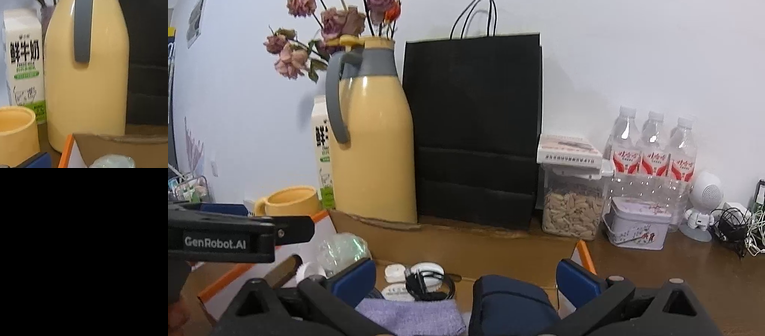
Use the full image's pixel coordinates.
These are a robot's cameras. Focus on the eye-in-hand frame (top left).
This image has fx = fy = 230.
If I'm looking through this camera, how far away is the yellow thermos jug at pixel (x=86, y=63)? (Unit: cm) Estimated at 31.4 cm.
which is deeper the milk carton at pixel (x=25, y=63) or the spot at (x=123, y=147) The milk carton at pixel (x=25, y=63) is farther.
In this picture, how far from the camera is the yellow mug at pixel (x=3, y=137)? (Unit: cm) The depth is 28.8 cm.
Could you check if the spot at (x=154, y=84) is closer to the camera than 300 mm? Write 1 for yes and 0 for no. 0
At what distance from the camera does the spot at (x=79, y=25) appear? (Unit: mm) The spot at (x=79, y=25) sits about 272 mm away.
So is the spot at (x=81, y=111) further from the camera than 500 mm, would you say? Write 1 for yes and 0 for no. 0
